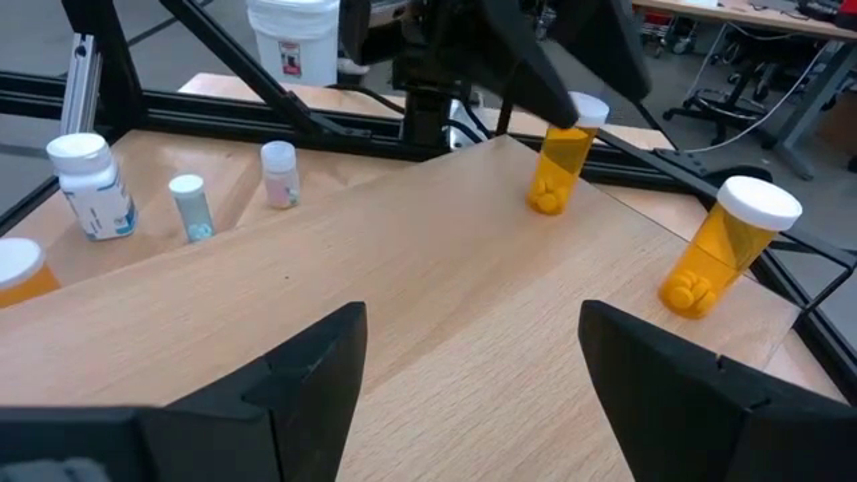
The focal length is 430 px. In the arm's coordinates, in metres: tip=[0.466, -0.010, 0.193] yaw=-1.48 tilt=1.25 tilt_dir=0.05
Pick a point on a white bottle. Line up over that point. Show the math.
White bottle: at (87, 188)
Where the gripper would land: (444, 425)
Offset right in the image ≈ -0.278 m
Offset up in the image ≈ 0.227 m
Image right, in the arm's axes = (cos(yaw), sin(yaw)) = (cos(-1.48), sin(-1.48)) = (0.091, -0.996)
Image up, in the arm's axes = (-sin(yaw), cos(yaw)) = (0.996, 0.091)
Move = offset right * image right + offset up * image up = -0.278 * (0.091, -0.996) + 0.227 * (0.996, 0.091) = (0.201, 0.298) m
Target = tip + move = (0.466, -0.010) + (0.201, 0.298) = (0.667, 0.288) m
Length of the move = sqrt(0.201^2 + 0.298^2) = 0.359 m
Lined up to begin with (within 0.02 m)? 0.359 >= 0.02, so no
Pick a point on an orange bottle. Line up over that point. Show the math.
Orange bottle: at (14, 268)
Where the gripper would land: (444, 425)
Offset right in the image ≈ -0.262 m
Offset up in the image ≈ 0.127 m
Image right, in the arm's axes = (cos(yaw), sin(yaw)) = (cos(-1.48), sin(-1.48)) = (0.091, -0.996)
Image up, in the arm's axes = (-sin(yaw), cos(yaw)) = (0.996, 0.091)
Move = offset right * image right + offset up * image up = -0.262 * (0.091, -0.996) + 0.127 * (0.996, 0.091) = (0.103, 0.273) m
Target = tip + move = (0.466, -0.010) + (0.103, 0.273) = (0.569, 0.263) m
Length of the move = sqrt(0.103^2 + 0.273^2) = 0.292 m
Lined up to begin with (within 0.02 m)? 0.292 >= 0.02, so no
